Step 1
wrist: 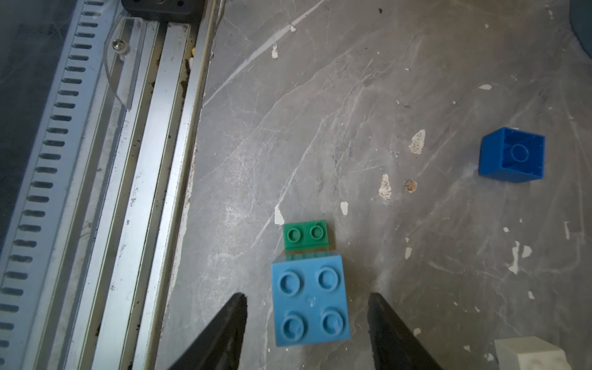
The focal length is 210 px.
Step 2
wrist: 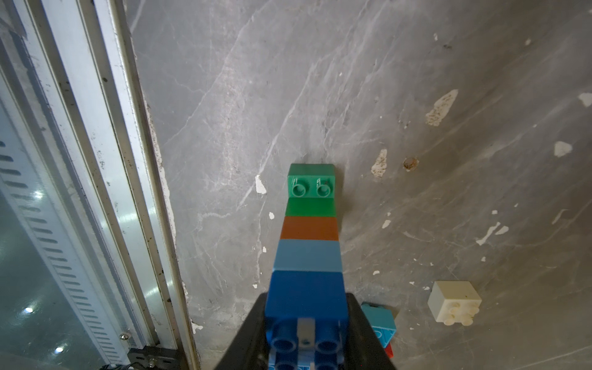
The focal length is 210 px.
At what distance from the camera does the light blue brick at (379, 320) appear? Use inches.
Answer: 7.8 inches
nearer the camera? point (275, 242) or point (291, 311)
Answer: point (291, 311)
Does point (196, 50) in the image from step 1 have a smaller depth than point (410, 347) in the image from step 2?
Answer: yes
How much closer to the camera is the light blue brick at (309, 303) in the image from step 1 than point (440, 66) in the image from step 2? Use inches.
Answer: 1.0 inches
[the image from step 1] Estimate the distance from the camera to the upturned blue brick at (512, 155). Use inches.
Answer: 6.2 inches
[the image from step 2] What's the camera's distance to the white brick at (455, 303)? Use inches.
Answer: 7.2 inches
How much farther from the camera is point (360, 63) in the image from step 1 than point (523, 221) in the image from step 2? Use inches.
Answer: 1.5 inches
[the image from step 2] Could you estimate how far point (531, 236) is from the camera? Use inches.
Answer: 6.3 inches
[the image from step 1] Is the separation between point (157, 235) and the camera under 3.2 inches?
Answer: no
